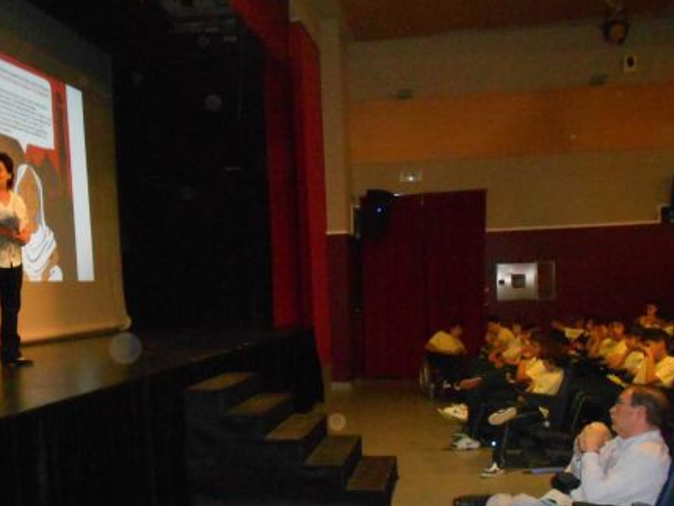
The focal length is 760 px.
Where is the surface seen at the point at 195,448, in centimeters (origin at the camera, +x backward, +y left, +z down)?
(-450, 85, 117)

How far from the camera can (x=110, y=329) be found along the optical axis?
27.2 ft

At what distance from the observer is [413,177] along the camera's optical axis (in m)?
10.9

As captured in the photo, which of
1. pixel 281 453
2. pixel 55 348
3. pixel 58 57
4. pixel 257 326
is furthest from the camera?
pixel 257 326

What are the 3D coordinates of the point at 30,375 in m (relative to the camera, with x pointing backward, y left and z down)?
(-4.19, 1.70, 0.68)

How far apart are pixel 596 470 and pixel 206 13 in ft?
25.2

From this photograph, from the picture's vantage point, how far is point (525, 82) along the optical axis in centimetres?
1079

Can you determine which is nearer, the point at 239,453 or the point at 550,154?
the point at 239,453

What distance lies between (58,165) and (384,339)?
522cm

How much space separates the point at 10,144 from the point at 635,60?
26.5 ft

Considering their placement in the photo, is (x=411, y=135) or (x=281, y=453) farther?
(x=411, y=135)

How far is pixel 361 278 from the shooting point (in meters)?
10.8

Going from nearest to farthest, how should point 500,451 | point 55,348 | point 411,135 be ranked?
point 500,451, point 55,348, point 411,135

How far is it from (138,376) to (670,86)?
904 cm

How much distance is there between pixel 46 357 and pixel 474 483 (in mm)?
3075

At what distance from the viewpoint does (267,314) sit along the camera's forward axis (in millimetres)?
9717

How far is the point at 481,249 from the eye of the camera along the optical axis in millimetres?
10661

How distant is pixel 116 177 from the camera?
9.08 meters

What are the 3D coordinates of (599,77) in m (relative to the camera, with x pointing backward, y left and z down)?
(-10.55, -3.55, -2.37)

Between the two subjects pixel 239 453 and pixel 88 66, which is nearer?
pixel 239 453

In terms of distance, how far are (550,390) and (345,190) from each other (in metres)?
4.59

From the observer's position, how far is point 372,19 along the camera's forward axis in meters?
9.89

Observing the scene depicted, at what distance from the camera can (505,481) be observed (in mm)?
4978
